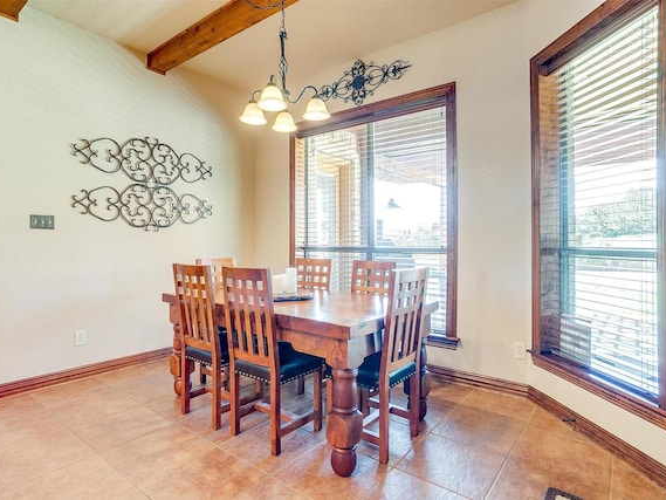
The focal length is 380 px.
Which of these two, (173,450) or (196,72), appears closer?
(173,450)

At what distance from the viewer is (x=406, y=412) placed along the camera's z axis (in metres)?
2.16

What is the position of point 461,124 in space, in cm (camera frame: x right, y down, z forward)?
(101, -98, 293)

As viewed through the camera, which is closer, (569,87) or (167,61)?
(569,87)

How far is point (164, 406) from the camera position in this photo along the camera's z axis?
255 centimetres

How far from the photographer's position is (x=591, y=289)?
7.34 ft

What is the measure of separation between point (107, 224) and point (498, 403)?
338 cm

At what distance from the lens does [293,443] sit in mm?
2094

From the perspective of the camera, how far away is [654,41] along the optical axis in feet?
5.97

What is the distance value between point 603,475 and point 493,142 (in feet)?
6.97

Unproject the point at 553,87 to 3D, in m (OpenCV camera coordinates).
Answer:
(1.48, -1.09, 2.50)

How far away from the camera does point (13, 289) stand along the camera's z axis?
278 centimetres

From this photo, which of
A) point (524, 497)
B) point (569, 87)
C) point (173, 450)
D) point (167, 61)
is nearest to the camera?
point (524, 497)

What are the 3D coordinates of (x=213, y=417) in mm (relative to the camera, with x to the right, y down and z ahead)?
(-695, 979, 2233)

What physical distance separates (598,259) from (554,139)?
85 cm

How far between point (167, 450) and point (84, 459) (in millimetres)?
389

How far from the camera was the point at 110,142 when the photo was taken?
327 cm

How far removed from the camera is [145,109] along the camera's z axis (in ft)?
11.5

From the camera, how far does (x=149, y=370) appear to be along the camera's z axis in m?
3.28

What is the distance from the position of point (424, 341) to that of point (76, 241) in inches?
110

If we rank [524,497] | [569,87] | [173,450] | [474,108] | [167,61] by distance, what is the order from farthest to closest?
[167,61]
[474,108]
[569,87]
[173,450]
[524,497]

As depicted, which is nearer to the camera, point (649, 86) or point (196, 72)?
point (649, 86)

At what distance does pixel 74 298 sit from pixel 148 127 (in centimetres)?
162
